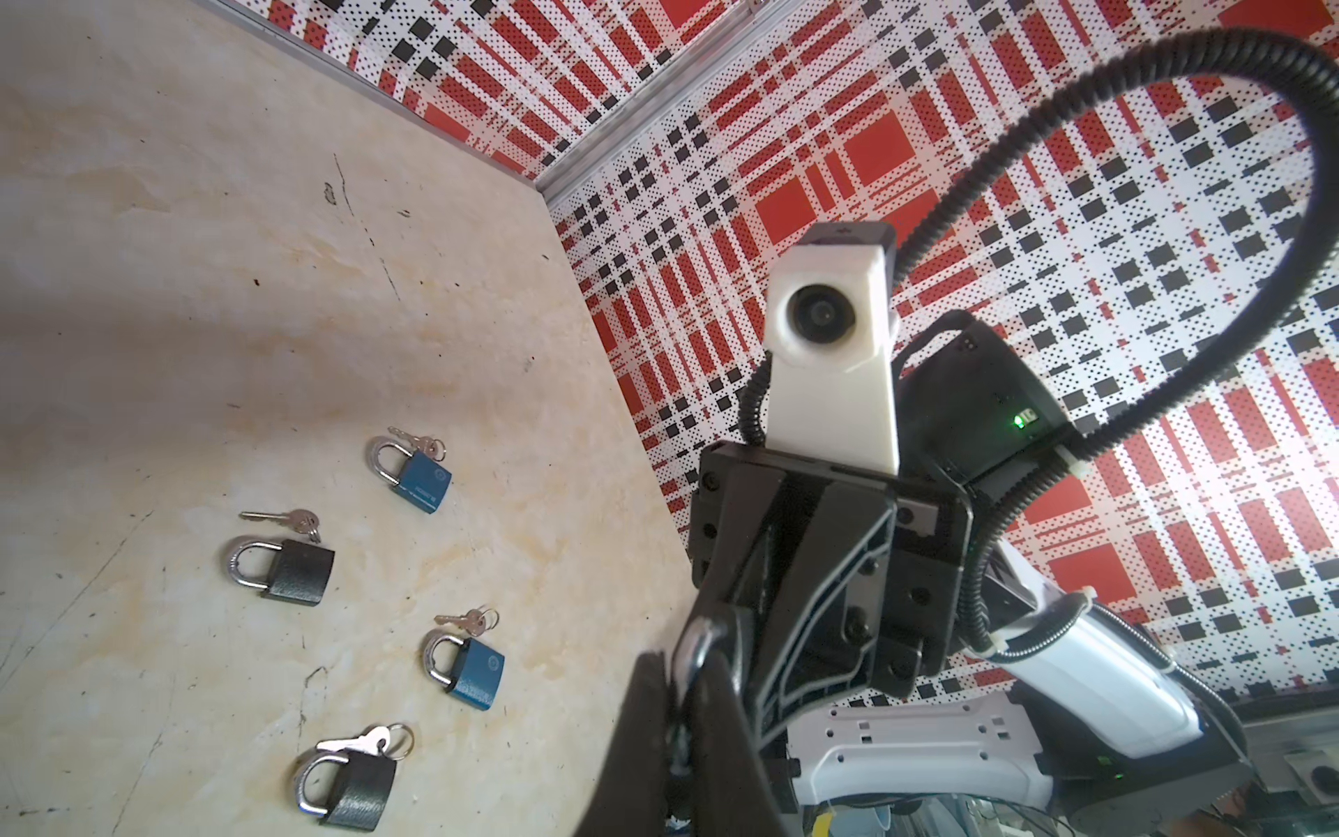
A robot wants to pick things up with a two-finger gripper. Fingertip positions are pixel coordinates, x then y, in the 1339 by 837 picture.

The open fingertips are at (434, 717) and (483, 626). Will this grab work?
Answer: Yes

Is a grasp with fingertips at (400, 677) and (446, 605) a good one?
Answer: No

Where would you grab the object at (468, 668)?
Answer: [[441, 714], [475, 629]]

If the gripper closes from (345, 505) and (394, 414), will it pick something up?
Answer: No

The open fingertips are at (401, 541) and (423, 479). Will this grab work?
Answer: No

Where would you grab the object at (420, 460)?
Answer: [[397, 529], [432, 439]]

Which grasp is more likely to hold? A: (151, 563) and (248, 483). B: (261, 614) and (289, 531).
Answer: B

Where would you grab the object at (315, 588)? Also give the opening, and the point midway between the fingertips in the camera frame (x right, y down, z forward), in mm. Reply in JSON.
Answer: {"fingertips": [[258, 621], [293, 527]], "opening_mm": 53, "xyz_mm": [-240, 88, 280]}

